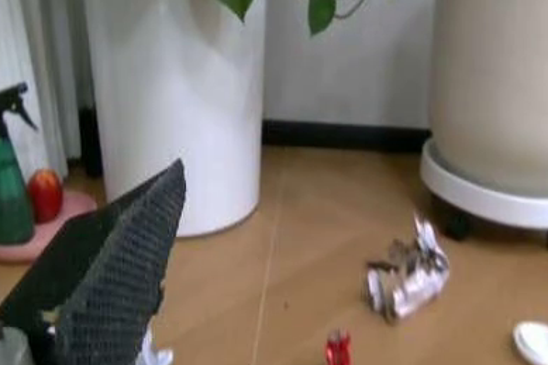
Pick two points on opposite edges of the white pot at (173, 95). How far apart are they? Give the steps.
Actual size ~ 33.4 cm
Edges: (96, 95), (261, 95)
Size in pixels = 261 - 96 = 165 px
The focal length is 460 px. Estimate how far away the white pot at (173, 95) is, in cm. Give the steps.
Depth = focal length * actual size / size in pixels = 460 * 33.4 / 165 = 93.1 cm
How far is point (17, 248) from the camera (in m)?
0.85
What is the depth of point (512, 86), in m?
0.89
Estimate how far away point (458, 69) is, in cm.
96.6
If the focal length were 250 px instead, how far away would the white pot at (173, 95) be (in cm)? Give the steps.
Depth = focal length * actual size / size in pixels = 250 * 33.4 / 165 = 50.6 cm
